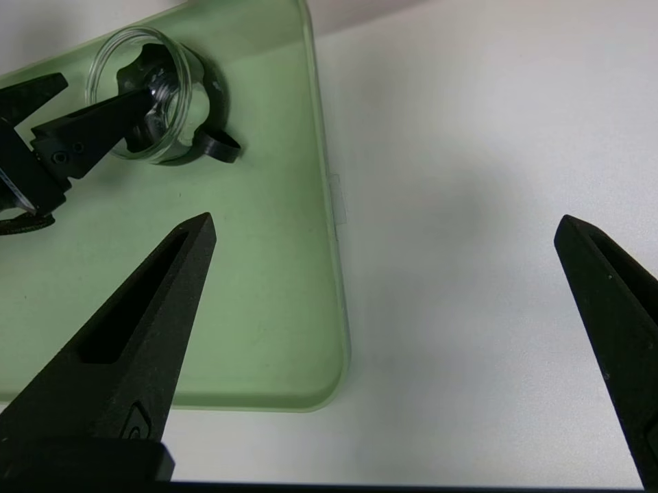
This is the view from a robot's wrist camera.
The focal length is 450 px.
Is it the case that the spot at pixel column 105, row 85 is closer to the camera than the spot at pixel column 489, row 213?
(A) Yes (B) No
=> B
Looking at this photo, what's the depth of the spot at pixel column 297, row 464?
(A) 13.1cm (B) 2.7cm (C) 6.0cm (D) 28.7cm
=> D
What's the camera's distance to the spot at pixel column 510, row 422?
(A) 13.3cm (B) 23.6cm
=> B
